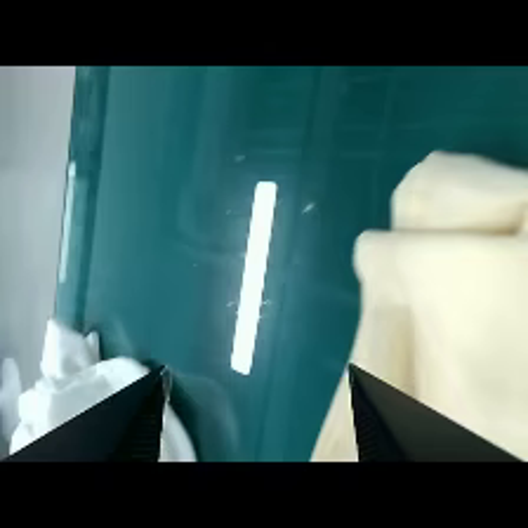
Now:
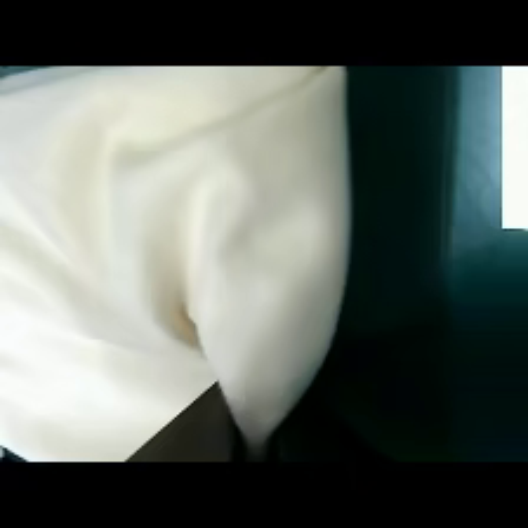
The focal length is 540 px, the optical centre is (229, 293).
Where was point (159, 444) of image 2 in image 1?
on the gripper
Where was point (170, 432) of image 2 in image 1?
on the gripper
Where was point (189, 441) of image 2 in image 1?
on the gripper
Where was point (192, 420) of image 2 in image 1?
on the gripper
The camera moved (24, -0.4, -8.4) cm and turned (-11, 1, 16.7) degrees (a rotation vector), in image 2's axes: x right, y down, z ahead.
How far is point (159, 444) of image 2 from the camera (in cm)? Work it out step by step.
Same point in image 1: it moves with the camera, so can't triangulate
Estimated depth ≈ 11.3 cm
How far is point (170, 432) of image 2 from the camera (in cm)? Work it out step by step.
Same point in image 1: it moves with the camera, so can't triangulate
Estimated depth ≈ 11.8 cm
